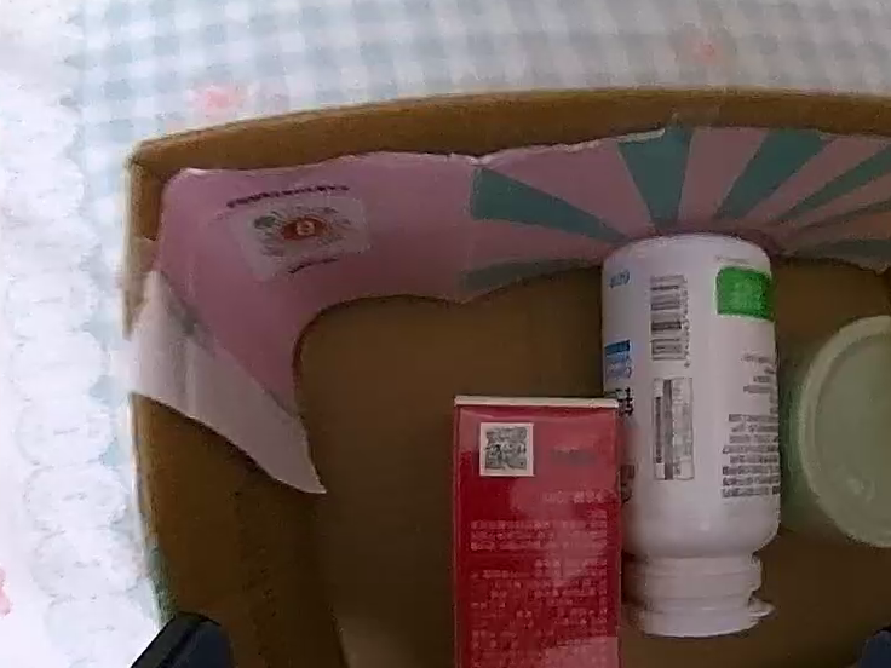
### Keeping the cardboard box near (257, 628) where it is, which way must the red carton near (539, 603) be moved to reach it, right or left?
left

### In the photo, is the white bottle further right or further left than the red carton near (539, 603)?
right

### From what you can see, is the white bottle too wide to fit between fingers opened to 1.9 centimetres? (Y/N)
Y

